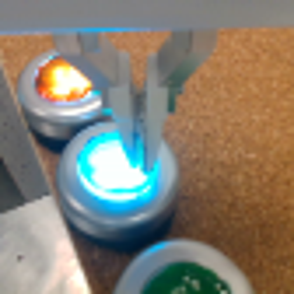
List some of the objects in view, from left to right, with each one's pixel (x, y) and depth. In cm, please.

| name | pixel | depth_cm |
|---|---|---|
| round silver push light | [57, 99] | 22.1 |
| round silver push light | [103, 194] | 18.5 |
| round silver push light | [169, 267] | 16.7 |

